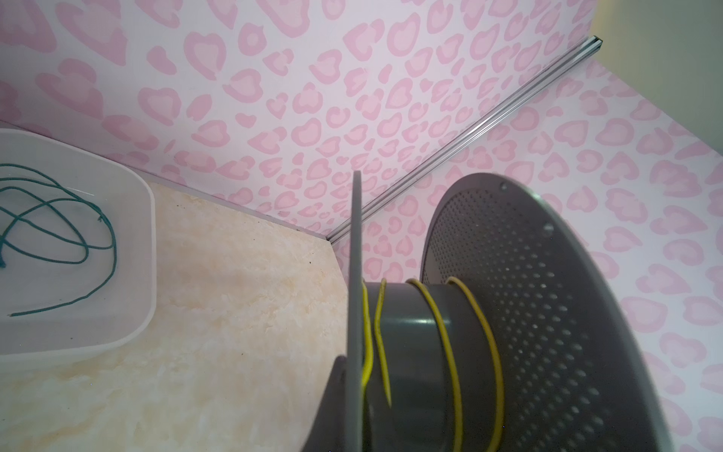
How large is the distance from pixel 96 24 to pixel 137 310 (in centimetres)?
33.9

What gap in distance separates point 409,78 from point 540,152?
44.4cm

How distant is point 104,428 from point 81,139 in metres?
0.395

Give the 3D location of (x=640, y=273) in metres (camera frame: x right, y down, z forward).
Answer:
(0.660, 0.101, 0.578)

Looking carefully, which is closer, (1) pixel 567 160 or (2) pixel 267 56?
(2) pixel 267 56

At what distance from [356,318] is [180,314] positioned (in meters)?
0.432

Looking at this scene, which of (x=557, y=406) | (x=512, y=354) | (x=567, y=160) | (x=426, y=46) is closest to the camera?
(x=557, y=406)

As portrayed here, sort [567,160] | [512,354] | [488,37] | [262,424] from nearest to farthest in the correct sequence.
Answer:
[512,354]
[262,424]
[488,37]
[567,160]

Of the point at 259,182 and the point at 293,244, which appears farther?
the point at 293,244

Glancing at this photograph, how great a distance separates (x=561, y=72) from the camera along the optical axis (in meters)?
0.710

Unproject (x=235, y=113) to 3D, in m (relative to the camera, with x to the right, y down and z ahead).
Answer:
(-0.219, -0.198, 0.476)

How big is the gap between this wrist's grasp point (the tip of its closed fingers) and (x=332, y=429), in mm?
33

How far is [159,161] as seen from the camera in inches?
19.16

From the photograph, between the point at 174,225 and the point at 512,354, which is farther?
the point at 174,225

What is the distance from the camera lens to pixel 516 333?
9.5 cm

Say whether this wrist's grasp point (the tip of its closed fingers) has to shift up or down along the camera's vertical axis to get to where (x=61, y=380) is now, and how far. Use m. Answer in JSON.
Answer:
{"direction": "down", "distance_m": 0.099}

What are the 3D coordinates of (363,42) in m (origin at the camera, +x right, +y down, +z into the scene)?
(0.021, -0.321, 0.474)

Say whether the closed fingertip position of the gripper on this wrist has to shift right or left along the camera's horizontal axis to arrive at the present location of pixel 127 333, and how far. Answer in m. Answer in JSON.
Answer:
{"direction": "left", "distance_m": 0.247}

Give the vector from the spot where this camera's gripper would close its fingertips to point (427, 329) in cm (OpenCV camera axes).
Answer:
(3.4, -0.9, 1.6)

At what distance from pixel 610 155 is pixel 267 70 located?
83.0 centimetres

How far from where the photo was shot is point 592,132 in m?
0.664

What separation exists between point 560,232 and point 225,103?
519 mm

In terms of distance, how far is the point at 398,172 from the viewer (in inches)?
33.11

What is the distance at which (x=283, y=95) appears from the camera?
487 mm

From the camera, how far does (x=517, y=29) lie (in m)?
0.591

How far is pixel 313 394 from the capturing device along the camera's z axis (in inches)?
20.31

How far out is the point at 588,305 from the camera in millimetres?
69
